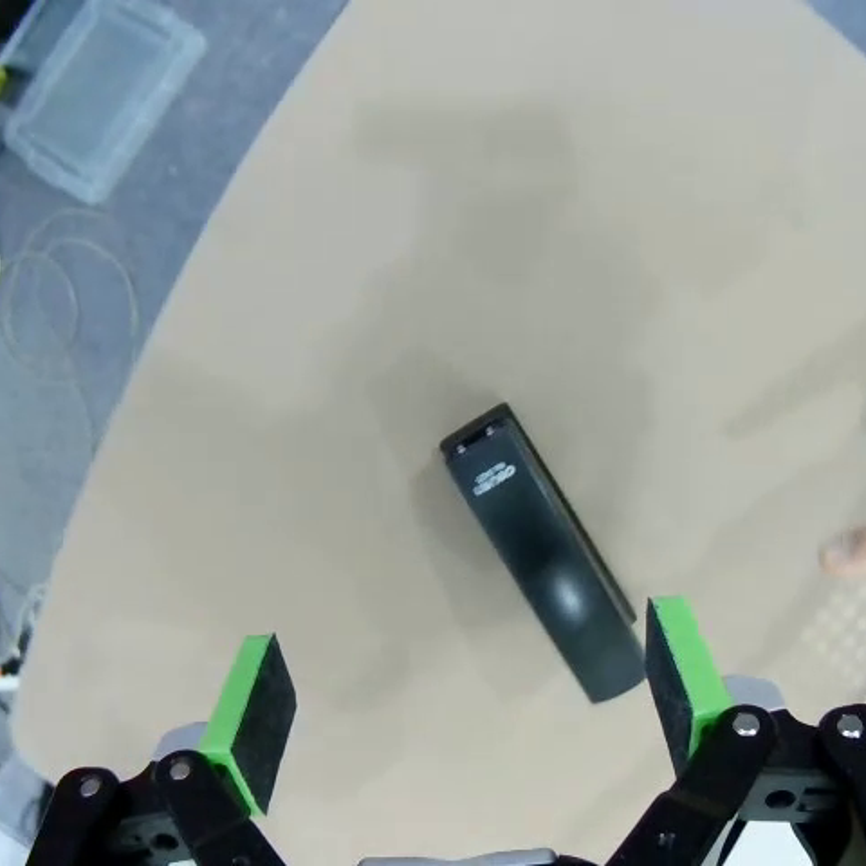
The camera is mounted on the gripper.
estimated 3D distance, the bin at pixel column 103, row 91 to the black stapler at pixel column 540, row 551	126.6 cm
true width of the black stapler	3.1 cm
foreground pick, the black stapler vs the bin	the black stapler
